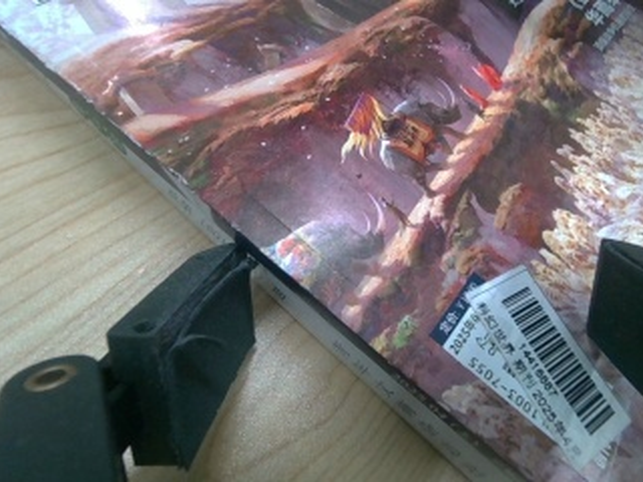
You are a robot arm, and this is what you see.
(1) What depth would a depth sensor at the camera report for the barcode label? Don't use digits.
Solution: three inches
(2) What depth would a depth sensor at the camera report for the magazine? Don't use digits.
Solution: four inches
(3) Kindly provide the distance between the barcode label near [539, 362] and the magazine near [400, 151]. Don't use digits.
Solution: two inches
